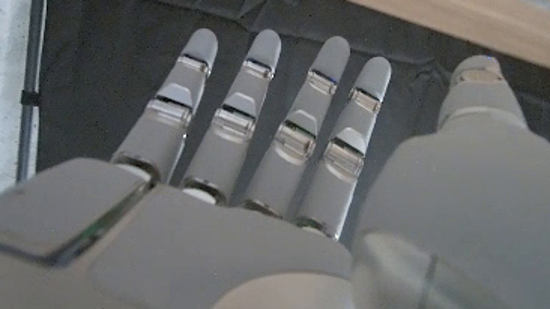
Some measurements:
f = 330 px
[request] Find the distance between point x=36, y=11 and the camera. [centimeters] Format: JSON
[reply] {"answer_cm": 63.0}
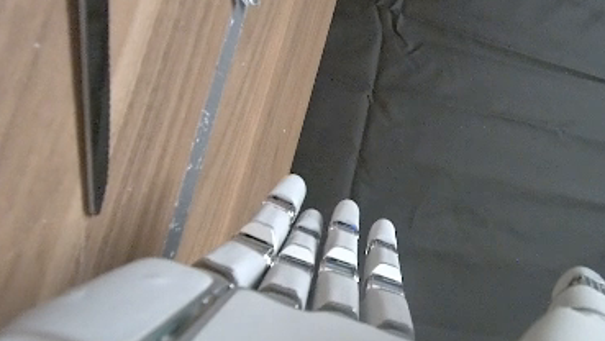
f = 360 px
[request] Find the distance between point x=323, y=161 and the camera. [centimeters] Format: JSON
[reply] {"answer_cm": 51.8}
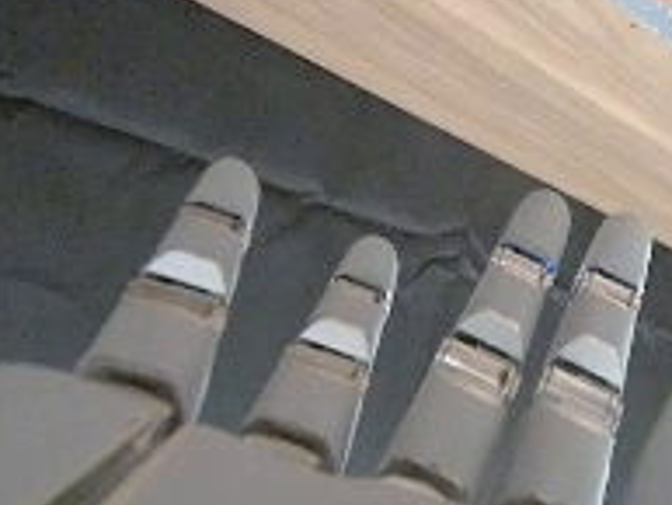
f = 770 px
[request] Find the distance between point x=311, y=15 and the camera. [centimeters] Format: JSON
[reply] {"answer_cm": 47.0}
